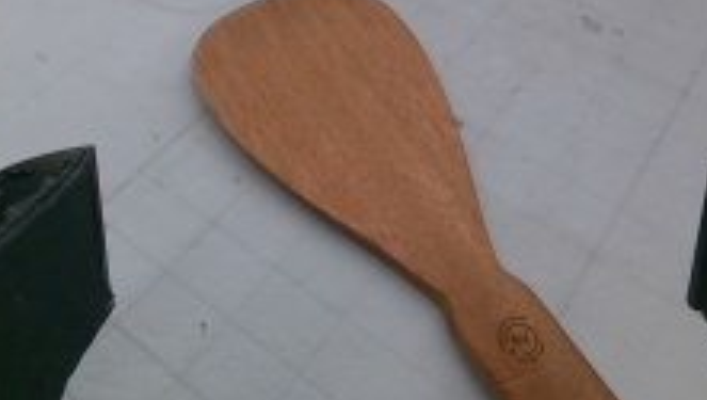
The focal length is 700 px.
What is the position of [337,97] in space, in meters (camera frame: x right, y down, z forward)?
(-0.005, -0.034, 0.224)

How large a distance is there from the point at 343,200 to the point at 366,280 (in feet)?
0.079

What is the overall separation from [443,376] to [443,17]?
0.135 m

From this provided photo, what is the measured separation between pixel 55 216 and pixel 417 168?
5.56 inches

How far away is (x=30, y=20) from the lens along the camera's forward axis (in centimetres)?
24.6

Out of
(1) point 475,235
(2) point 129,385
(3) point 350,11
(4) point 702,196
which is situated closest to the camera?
(2) point 129,385

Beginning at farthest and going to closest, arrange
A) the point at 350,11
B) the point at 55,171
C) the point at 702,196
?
the point at 350,11 > the point at 702,196 > the point at 55,171

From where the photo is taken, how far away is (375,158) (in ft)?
0.698

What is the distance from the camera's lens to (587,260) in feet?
0.674

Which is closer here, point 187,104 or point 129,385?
point 129,385

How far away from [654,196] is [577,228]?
0.096ft

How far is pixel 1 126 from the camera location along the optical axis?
0.220 m

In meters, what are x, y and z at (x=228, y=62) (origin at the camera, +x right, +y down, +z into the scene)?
(-0.042, -0.046, 0.229)

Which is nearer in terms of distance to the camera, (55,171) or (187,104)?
(55,171)

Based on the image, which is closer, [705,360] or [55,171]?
[55,171]

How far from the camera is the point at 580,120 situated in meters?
0.234

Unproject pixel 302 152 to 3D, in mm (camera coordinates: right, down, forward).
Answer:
(-16, -15, 212)

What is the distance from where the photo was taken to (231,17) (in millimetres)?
239

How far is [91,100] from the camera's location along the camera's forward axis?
22.7 centimetres

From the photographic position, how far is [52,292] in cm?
8.1

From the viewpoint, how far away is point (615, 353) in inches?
7.53

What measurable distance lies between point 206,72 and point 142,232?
0.191ft
